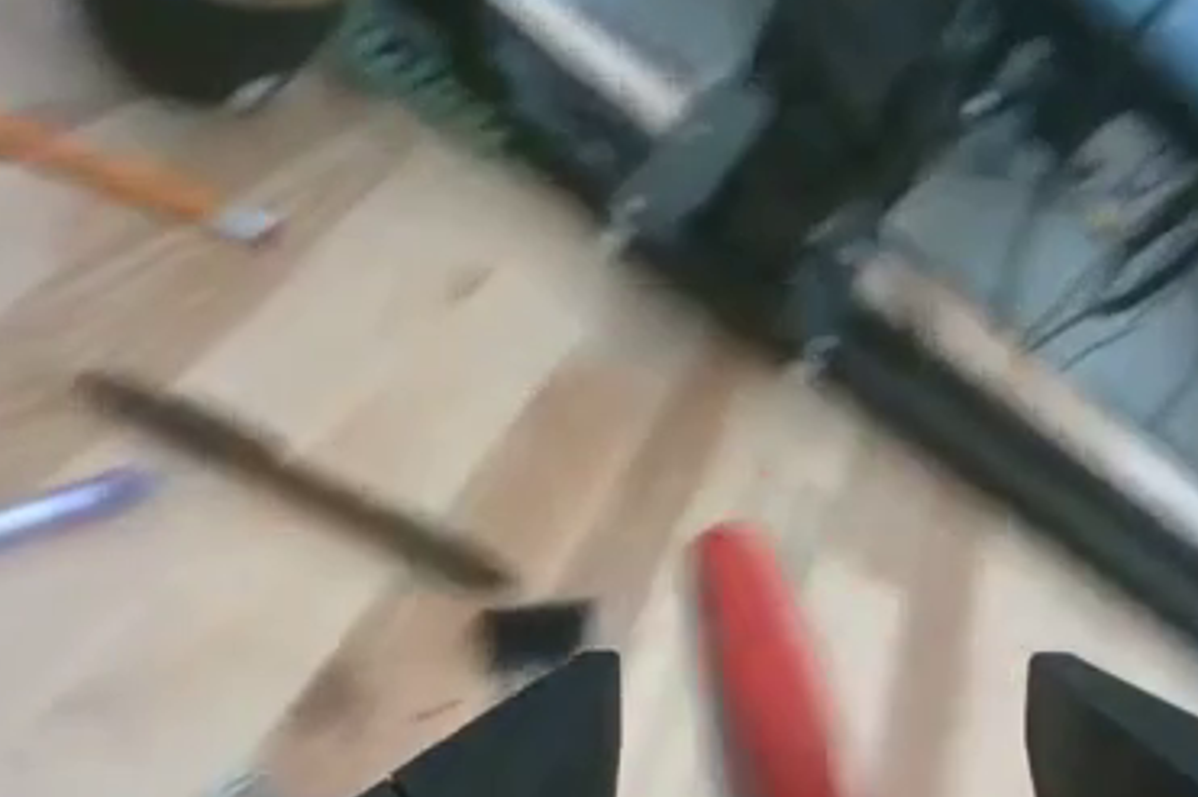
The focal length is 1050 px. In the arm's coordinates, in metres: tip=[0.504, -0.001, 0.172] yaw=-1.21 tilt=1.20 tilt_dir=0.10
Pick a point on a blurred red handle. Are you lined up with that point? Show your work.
Blurred red handle: at (783, 769)
Where the gripper would land, going straight down: (732, 765)
Gap right in the picture ≈ 0.007 m
Gap up in the picture ≈ 0.001 m
Picture right, in the arm's axes = (cos(yaw), sin(yaw)) = (cos(-1.21), sin(-1.21)) = (0.353, -0.936)
Picture up, in the arm's axes = (-sin(yaw), cos(yaw)) = (0.936, 0.353)
Move = gap right × picture right + gap up × picture up = 0.007 × (0.353, -0.936) + 0.001 × (0.936, 0.353) = (0.003, -0.006) m
New position = tip + move = (0.504, -0.001) + (0.003, -0.006) = (0.507, -0.007) m
Length of the move = √(0.003² + (-0.006)²) = 0.007 m
Lined up (within 0.02 m)? 0.007 < 0.02, so yes
